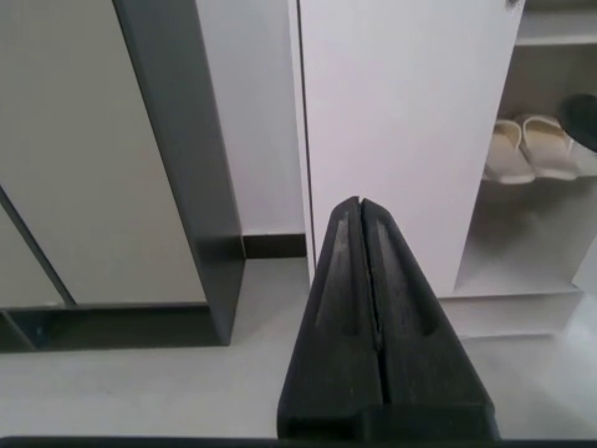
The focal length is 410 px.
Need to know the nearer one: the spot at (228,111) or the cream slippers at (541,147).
The cream slippers at (541,147).

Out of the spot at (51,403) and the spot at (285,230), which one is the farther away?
The spot at (285,230).

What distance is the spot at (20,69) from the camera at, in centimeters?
56.2 centimetres.

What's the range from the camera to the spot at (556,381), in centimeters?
82.5 centimetres.

